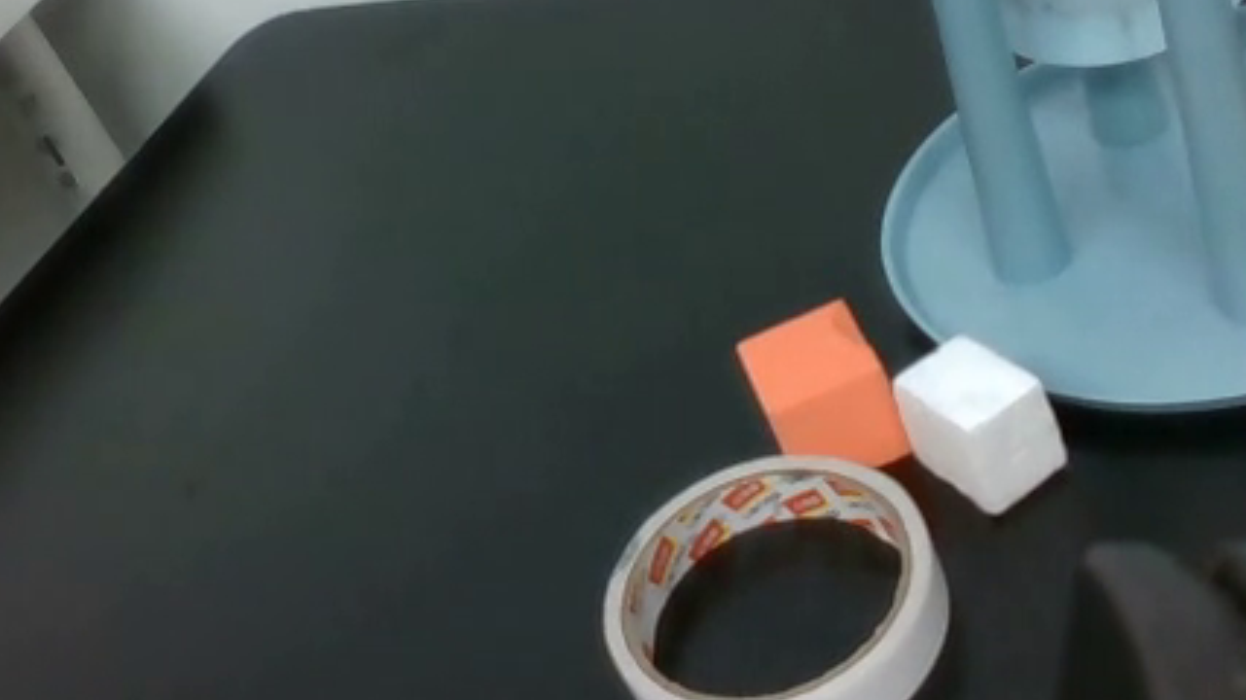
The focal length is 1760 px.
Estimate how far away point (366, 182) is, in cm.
73.9
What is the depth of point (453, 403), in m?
0.592
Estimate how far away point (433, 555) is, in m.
0.538
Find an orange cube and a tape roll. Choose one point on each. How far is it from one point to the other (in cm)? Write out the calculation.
Orange cube: pixel (830, 374), depth ≈ 48.0 cm
Tape roll: pixel (780, 605), depth ≈ 46.2 cm
Difference across the image ≈ 6.1 cm
Depth difference = 48.0 − 46.2 = 1.8 cm
Straight-line distance = √(difference across the image² + depth difference²) = √(6.1² + 1.8²) = 6.4 cm
